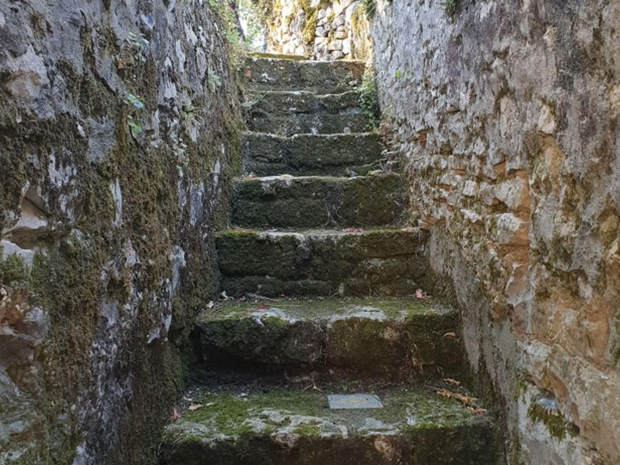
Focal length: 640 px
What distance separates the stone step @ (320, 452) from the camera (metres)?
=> 1.72
